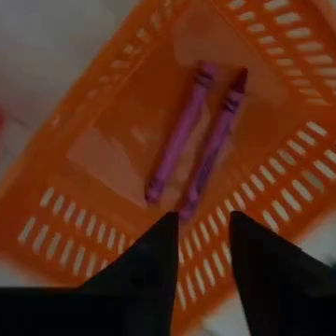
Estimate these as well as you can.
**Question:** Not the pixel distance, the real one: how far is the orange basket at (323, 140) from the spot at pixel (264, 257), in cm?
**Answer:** approx. 9.6cm

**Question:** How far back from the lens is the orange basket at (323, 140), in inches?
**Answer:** approx. 5.7in

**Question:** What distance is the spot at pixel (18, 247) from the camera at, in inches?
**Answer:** approx. 5.1in

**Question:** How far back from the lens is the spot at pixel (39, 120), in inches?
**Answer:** approx. 6.3in

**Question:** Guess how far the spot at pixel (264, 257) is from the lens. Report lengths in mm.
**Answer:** approx. 73mm

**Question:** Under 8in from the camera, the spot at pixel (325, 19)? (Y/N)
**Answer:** Y

